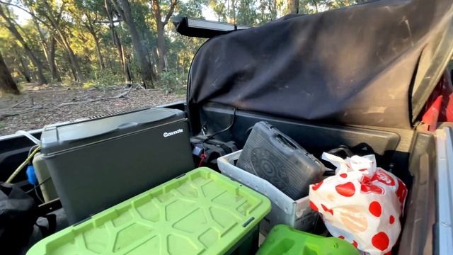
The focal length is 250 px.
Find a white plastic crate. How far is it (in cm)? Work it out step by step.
Location: (276, 197)
Opposite edges: (219, 158), (311, 228)
Size in the image = sqrt((311 - 219)^2 + (228 - 158)^2) = 116 px
Real size: about 45.5 cm
Distance = focal length * real size / size in the image = 250 * 45.5 / 116 = 98.1 cm
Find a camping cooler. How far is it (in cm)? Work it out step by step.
Location: (115, 157)
Opposite edges: (51, 176), (188, 134)
Size in the image = sqrt((188 - 51)^2 + (176 - 134)^2) = 143 px
Real size: about 54.8 cm
Distance = focal length * real size / size in the image = 250 * 54.8 / 143 = 95.8 cm
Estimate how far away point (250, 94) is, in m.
1.386
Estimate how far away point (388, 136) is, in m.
0.992
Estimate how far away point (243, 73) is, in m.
1.408
